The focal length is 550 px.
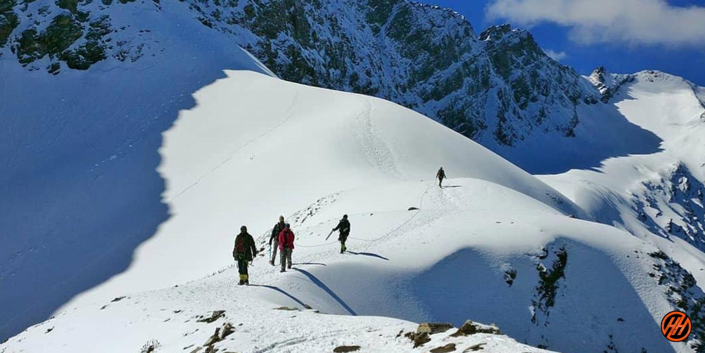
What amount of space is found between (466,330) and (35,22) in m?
68.4

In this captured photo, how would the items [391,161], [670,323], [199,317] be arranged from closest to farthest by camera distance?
[199,317] → [670,323] → [391,161]

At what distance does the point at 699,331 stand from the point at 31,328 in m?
22.0

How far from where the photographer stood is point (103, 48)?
205 feet

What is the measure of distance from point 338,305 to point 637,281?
38.2 ft

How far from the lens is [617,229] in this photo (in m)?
23.9

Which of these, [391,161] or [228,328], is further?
[391,161]

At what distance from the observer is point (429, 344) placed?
10305 mm

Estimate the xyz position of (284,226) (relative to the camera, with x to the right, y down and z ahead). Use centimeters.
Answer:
(-226, 166, 1841)

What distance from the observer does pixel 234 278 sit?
18.2 m

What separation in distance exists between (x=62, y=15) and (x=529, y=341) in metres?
65.5

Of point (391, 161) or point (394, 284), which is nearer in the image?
point (394, 284)

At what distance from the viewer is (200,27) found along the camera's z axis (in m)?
71.7

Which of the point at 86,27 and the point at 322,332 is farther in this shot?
the point at 86,27

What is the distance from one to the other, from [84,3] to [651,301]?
222 feet

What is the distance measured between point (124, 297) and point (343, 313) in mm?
6822

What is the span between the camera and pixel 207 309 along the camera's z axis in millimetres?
14156

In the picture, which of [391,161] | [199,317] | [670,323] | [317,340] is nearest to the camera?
[317,340]

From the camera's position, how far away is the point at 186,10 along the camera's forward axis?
2940 inches

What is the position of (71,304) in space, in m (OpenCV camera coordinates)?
(-14.03, 6.39, 27.67)

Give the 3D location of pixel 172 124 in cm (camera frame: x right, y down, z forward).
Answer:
(-1649, -477, 5062)

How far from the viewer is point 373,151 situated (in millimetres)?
39500

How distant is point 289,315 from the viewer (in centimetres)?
1299
